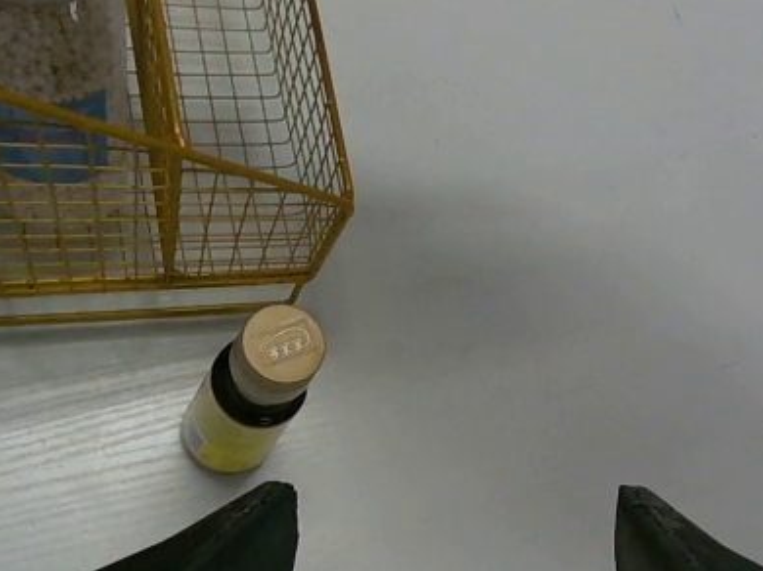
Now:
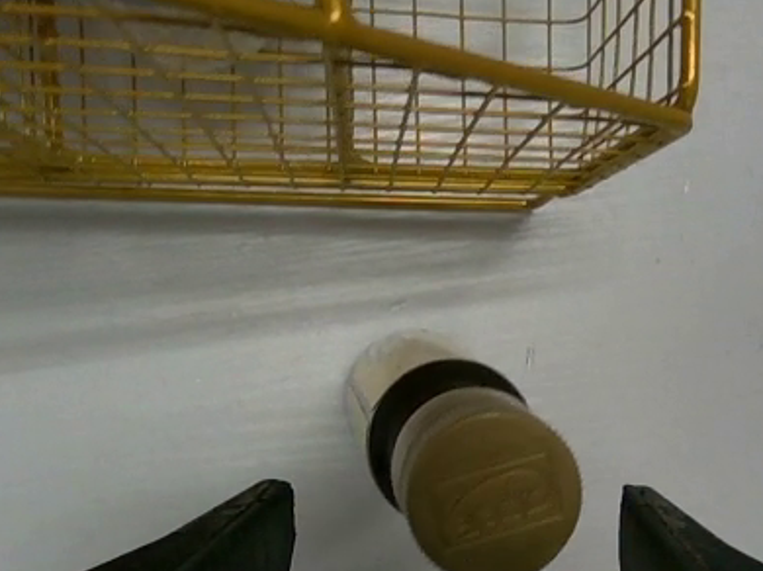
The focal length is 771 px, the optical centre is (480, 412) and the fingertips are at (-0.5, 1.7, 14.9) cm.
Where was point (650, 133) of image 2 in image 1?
[340, 213]
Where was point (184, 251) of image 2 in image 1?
[53, 354]
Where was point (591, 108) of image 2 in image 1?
[301, 191]
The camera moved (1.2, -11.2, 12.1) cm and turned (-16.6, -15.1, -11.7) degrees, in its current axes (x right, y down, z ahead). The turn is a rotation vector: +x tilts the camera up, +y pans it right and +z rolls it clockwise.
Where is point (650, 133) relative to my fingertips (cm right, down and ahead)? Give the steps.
Match in image 1: (340, 213)
Lens distortion: small
With the camera's turn undone = (340, 213) rotated by (16.6, 15.1, 11.7) degrees = (614, -57)
Disparity in y = -57 - 133 = -190 px
Pixels from centre = -57 - 412 = -469 px
Depth = (focal length * move down - pixels from centre * move ahead) / disparity = (771 * (-11.2) - (-469) * 12.1) / (-190) = (-8635.2 - (-5674.9)) / (-190) = -2960.3 / (-190) = 15.6 cm
Right of the camera = (x - centre x) * depth / focal length = (650 - 480) * 15.6 / 771 = 3.4 cm
Down from the camera = (y - centre y) * depth / focal length = (133 - 412) * 15.6 / 771 = -5.6 cm
From the fingertips = (right, down, depth) - fingertips = (3.4, -5.6, 15.6) - (-0.5, 1.7, 14.9) = (3.9, -7.3, 0.7) cm
Would the fingertips close on that exact spot? no
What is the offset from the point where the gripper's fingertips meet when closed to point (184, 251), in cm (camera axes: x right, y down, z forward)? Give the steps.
Match in image 1: (53, 354)
Lens distortion: small
With the camera's turn undone = (53, 354) rotated by (16.6, 15.1, 11.7) degrees = (309, 70)
Disparity in y = 70 - 251 = -181 px
Pixels from centre = 70 - 412 = -342 px
Depth = (focal length * move down - pixels from centre * move ahead) / disparity = (771 * (-11.2) - (-342) * 12.1) / (-181) = (-8635.2 - (-4138.2)) / (-181) = -4497 / (-181) = 24.8 cm
Right of the camera = (x - centre x) * depth / focal length = (184 - 480) * 24.8 / 771 = -9.5 cm
Down from the camera = (y - centre y) * depth / focal length = (251 - 412) * 24.8 / 771 = -5.2 cm
From the fingertips = (right, down, depth) - fingertips = (-9.5, -5.2, 24.8) - (-0.5, 1.7, 14.9) = (-9.0, -6.9, 9.9) cm
Would the fingertips close on that exact spot? no
